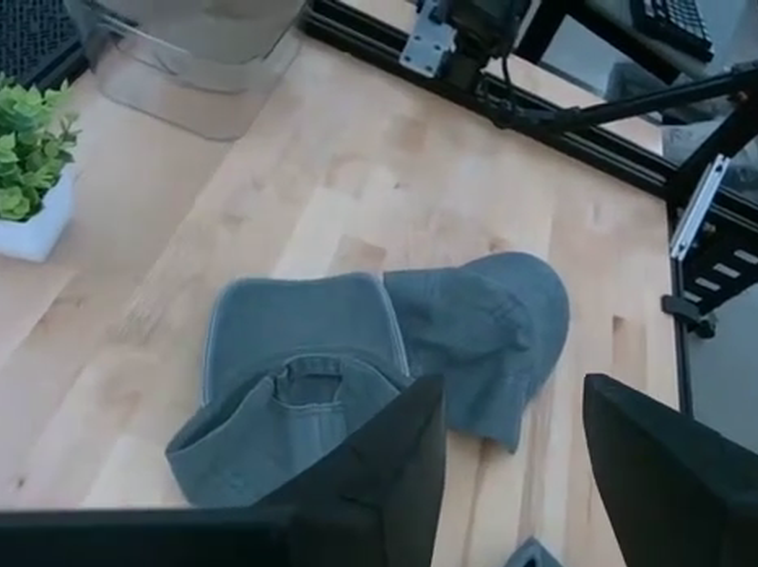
Question: which direction should the gripper slide sideways so it gets farther from the potted plant?
Answer: right

Question: Is it more than 16cm in a straight line from the gripper's fingertips to the hat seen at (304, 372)? (yes/no)
Answer: Yes

Question: would the gripper's fingertips end up beyond the potted plant after going 30cm forward? (yes/no)
Answer: Yes

Question: Looking at the frame, which way is the potted plant from the hat, up or down?
Answer: up

